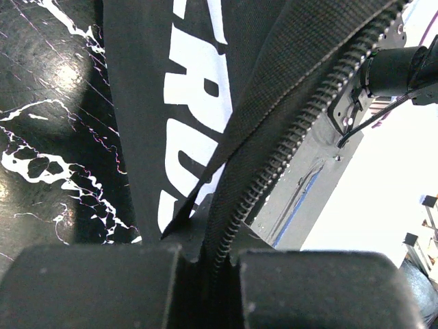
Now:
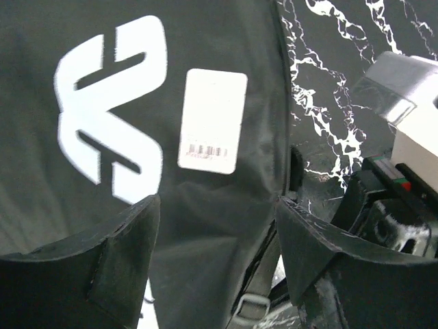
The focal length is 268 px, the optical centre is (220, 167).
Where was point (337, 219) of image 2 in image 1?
moved
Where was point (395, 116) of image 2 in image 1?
moved
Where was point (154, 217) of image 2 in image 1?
on the gripper
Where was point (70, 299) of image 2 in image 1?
on the gripper
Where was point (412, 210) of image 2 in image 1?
moved
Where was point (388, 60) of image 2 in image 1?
moved
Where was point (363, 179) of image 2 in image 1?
moved
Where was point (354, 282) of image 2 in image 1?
on the gripper
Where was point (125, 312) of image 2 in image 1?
on the gripper
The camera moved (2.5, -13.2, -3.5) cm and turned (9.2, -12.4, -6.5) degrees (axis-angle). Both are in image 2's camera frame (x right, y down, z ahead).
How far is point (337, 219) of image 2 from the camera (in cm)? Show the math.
Match in image 1: it moved, so can't triangulate
Estimated depth ≈ 16.1 cm
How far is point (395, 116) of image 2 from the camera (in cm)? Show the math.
Match in image 1: it moved, so can't triangulate
Estimated depth ≈ 9.8 cm
